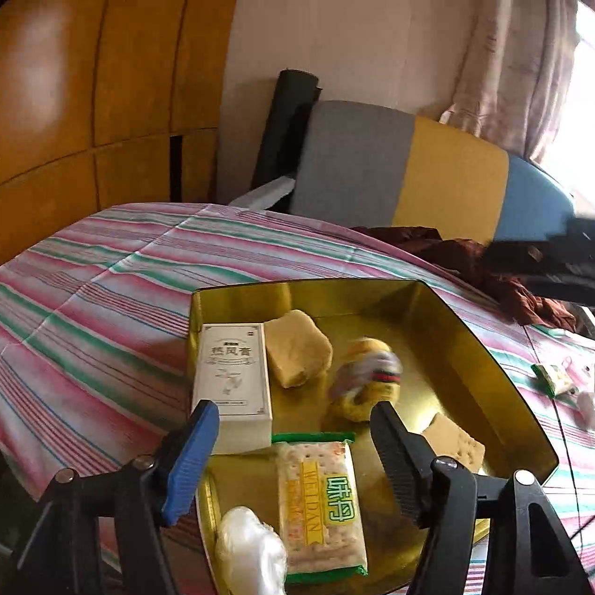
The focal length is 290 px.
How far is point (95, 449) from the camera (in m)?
0.177
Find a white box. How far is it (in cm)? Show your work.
Location: (234, 375)
Edge pixels: (192, 392), (268, 385)
Size in the image = √((268 − 192)² + (392 − 385)²) = 76 px
Real size ≈ 5.1 cm
Depth = focal length × real size / size in the image = 290 × 5.1 / 76 = 19.5 cm
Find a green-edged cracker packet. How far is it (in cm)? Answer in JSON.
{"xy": [323, 503], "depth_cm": 15.6}
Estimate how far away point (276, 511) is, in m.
0.170
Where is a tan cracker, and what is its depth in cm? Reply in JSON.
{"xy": [455, 441], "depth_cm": 18.3}
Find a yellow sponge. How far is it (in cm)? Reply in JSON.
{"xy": [295, 347], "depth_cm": 24.9}
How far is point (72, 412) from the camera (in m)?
0.195
